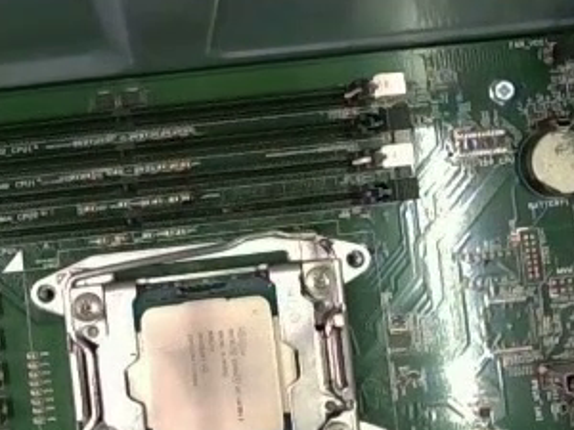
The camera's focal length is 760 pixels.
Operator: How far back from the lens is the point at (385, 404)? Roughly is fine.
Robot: 9 inches.
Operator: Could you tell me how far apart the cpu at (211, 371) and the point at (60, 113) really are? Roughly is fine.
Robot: 4 inches.
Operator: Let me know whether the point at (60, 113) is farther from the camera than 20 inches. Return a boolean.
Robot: False
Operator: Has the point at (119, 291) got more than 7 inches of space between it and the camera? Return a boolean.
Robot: True
